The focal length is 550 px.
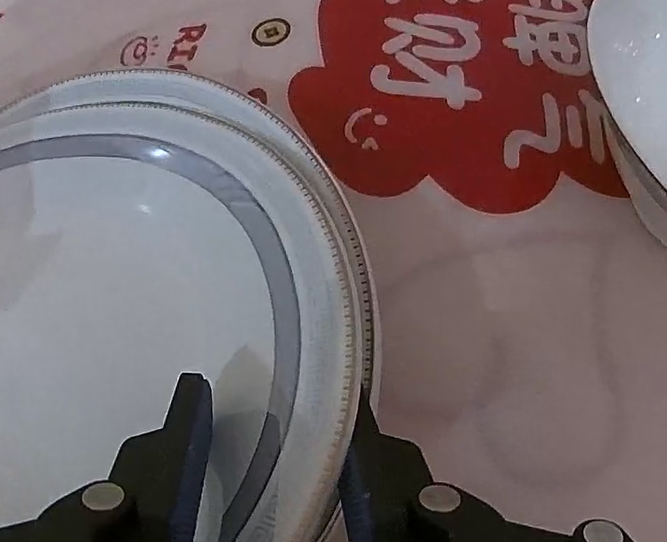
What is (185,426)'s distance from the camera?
0.309 feet

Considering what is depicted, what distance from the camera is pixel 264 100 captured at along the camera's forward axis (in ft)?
0.67

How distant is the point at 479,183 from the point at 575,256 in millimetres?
42

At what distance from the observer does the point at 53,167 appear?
0.16 meters

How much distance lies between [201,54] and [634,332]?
0.20 metres

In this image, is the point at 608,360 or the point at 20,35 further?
the point at 20,35

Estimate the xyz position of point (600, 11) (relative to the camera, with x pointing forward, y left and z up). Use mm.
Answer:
(136, -82, 75)

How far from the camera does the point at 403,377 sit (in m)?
0.17

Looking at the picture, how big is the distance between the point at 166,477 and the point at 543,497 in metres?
0.12

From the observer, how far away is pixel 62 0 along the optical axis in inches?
10.35

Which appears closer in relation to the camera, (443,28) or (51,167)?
(51,167)

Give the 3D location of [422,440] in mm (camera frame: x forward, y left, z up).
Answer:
(159, -28, -51)

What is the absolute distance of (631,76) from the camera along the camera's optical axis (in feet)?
0.48

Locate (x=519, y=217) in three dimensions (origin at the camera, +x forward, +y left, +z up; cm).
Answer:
(17.9, -6.4, 1.8)

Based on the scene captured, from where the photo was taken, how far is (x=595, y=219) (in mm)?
175

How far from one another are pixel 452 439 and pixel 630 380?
61mm

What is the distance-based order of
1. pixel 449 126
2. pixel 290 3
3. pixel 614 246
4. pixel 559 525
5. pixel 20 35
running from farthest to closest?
pixel 20 35, pixel 290 3, pixel 449 126, pixel 614 246, pixel 559 525

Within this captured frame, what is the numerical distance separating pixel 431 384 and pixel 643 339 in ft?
0.24

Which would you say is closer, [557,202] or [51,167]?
[51,167]

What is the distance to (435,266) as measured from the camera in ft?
0.58

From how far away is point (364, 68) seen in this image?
204mm

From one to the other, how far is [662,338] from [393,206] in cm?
10.4

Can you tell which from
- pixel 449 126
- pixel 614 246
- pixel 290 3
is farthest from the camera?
pixel 290 3
